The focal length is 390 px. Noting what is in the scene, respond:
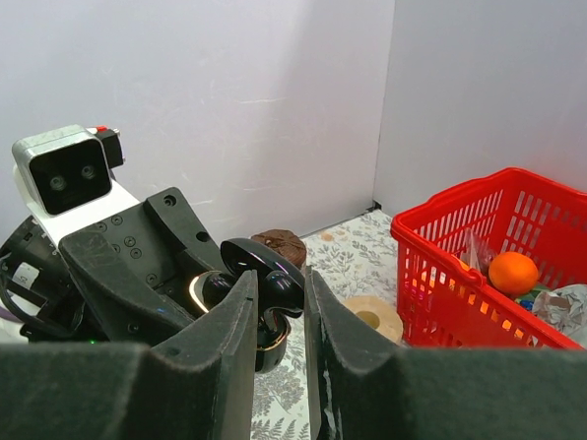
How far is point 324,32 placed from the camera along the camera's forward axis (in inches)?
29.81

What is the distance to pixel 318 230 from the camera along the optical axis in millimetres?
1024

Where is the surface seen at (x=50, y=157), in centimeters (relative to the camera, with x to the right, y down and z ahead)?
(-13.3, -3.4, 20.8)

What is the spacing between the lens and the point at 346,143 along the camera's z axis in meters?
0.926

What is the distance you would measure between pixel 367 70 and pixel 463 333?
587 millimetres

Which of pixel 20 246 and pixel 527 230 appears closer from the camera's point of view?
pixel 20 246

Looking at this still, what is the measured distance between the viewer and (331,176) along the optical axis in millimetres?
953

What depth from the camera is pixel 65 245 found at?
0.199 m

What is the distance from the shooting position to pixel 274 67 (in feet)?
2.410

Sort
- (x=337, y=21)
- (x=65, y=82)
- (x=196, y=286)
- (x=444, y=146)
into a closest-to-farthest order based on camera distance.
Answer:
(x=196, y=286), (x=65, y=82), (x=337, y=21), (x=444, y=146)

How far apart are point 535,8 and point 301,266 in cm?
55.6

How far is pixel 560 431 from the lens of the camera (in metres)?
0.030

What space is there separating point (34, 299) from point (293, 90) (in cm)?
62.3

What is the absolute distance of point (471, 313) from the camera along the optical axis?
1.651ft

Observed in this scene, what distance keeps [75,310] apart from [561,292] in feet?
1.961

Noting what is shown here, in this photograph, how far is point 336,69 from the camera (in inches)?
31.92

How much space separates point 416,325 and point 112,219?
20.87 inches

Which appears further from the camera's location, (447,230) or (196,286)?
(447,230)

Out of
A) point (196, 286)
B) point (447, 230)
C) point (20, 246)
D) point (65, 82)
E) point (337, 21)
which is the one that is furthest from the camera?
point (337, 21)

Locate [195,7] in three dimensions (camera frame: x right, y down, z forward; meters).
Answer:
(-0.155, -0.337, 0.614)

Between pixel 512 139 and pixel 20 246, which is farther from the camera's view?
pixel 512 139

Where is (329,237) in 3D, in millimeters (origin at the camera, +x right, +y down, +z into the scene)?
(86, 43, 933)

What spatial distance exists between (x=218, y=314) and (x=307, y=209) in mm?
871
